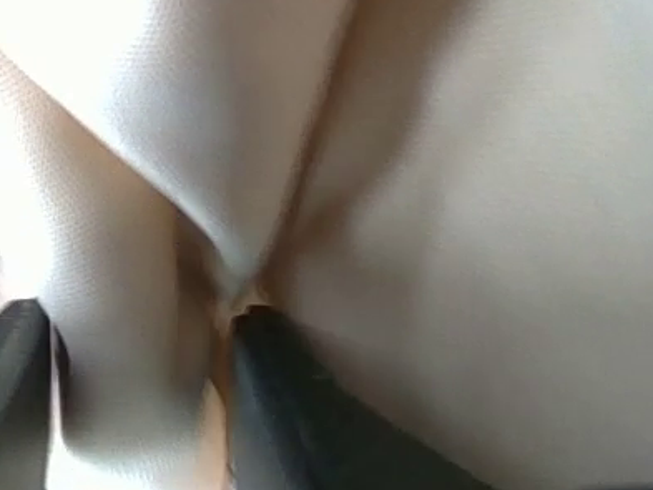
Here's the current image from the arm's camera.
Question: How much farther away does the spot at pixel (x=58, y=170) sit than the spot at pixel (x=575, y=218)? Tell me briefly.
Answer: Roughly 21 mm farther from the camera.

Question: What depth would a depth sensor at the camera report for the spot at pixel (x=534, y=27)? Tell me briefly.
Answer: About 90 mm.

Question: From the viewpoint of this shot, is the spot at pixel (x=29, y=88) under 50 mm away? Yes or no?
Answer: no

Question: closer to camera: the spot at pixel (x=118, y=477) or the spot at pixel (x=162, y=58)? Tell me briefly.
Answer: The spot at pixel (x=162, y=58), it seems.

Question: how far away is the spot at pixel (x=103, y=127) from the camera in this shot
Tell me briefly.
Answer: Approximately 110 mm.

